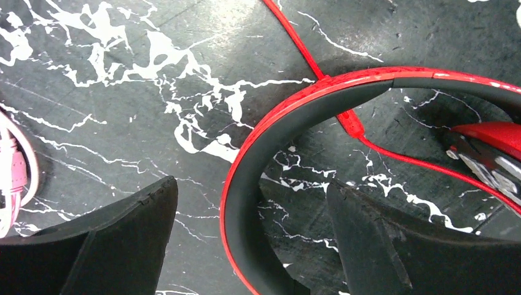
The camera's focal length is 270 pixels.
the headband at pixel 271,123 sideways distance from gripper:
right 0.010 meters
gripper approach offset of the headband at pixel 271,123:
0.008 meters
